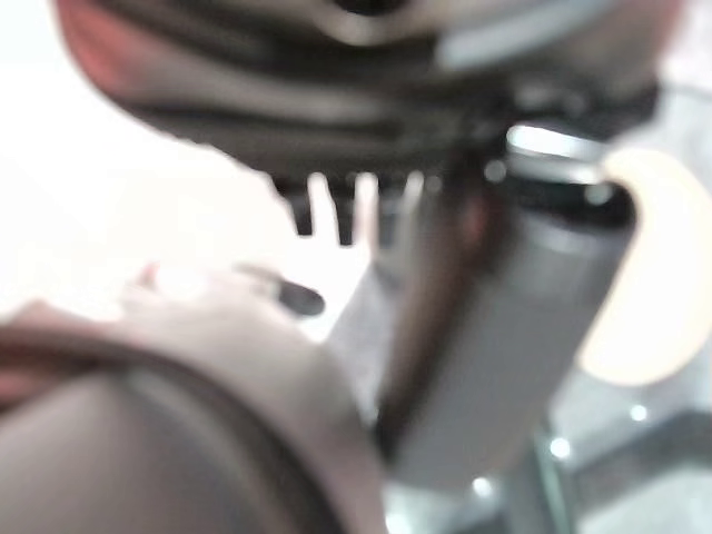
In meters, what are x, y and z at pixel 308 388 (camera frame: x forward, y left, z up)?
(0.078, 0.015, -0.025)

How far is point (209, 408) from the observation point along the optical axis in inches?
2.41

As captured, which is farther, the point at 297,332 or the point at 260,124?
the point at 297,332

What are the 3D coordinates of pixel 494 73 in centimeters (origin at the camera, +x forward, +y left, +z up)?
(4.2, -1.5, 2.5)

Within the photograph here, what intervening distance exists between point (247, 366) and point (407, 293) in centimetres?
3.7

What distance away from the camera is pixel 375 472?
81 mm

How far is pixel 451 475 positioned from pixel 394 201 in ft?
0.289

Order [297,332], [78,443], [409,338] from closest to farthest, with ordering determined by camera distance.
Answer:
[78,443], [409,338], [297,332]

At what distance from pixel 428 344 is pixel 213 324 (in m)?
0.049

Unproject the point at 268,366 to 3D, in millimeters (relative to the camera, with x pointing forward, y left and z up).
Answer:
(75, 23, -19)

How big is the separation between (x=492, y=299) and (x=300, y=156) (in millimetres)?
43

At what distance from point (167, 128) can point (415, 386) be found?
6.7cm

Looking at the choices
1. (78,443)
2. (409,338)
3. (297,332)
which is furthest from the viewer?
(297,332)

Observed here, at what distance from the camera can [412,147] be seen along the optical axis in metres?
0.056

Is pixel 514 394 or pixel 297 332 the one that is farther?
pixel 297 332

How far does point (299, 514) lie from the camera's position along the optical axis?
2.42 inches

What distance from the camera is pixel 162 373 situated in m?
0.061

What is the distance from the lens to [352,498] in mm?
70

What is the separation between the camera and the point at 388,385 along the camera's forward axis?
0.263 ft

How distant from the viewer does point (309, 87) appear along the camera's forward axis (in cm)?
4.6

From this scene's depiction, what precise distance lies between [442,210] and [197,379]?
0.054m

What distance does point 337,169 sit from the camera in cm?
7.1

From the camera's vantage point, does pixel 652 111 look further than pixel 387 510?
No
